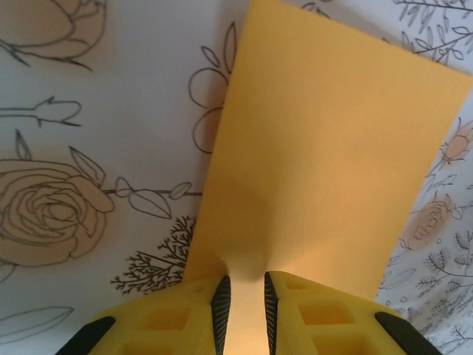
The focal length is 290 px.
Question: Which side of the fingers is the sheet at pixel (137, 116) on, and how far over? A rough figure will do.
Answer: To line the gripper up with the sheet at pixel (137, 116), it needs to move 2 cm to the left.

